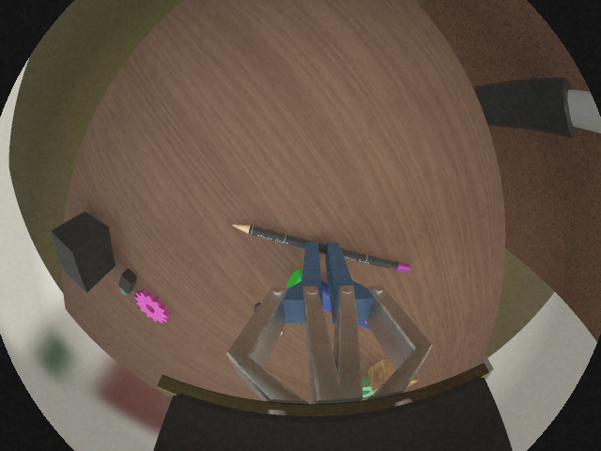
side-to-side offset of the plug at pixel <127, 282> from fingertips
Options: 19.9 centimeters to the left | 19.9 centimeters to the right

19.9 centimeters to the left

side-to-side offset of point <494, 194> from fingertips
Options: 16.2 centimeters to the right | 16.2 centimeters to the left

16.2 centimeters to the right

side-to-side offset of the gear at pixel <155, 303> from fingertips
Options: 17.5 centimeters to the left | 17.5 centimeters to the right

17.5 centimeters to the left

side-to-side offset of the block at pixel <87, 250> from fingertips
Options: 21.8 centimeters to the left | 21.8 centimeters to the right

21.8 centimeters to the left

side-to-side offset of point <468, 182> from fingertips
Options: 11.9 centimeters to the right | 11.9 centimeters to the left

11.9 centimeters to the right

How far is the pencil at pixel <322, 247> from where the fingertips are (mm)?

4 millimeters

